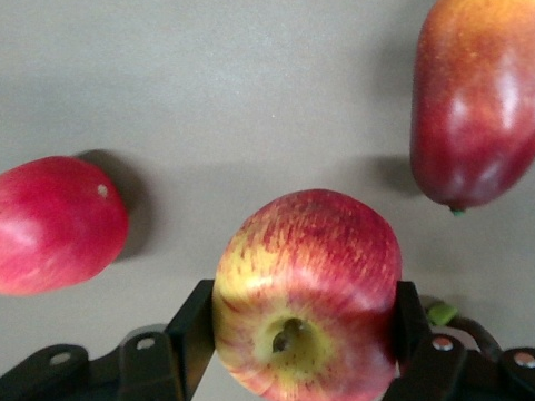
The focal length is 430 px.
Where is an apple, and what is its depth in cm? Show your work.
Position in the image: (308, 274)
Opposite edges: (212, 295), (392, 305)
Span in pixels = √((392 − 212)² + (305 − 295)²) = 180 px
Physical span ≈ 5.8 cm
Depth = focal length × physical span ÷ span in pixels = 430 × 5.8 ÷ 180 = 13.9 cm
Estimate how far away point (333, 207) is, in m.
0.146
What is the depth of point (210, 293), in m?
0.148
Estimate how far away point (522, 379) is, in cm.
9.8
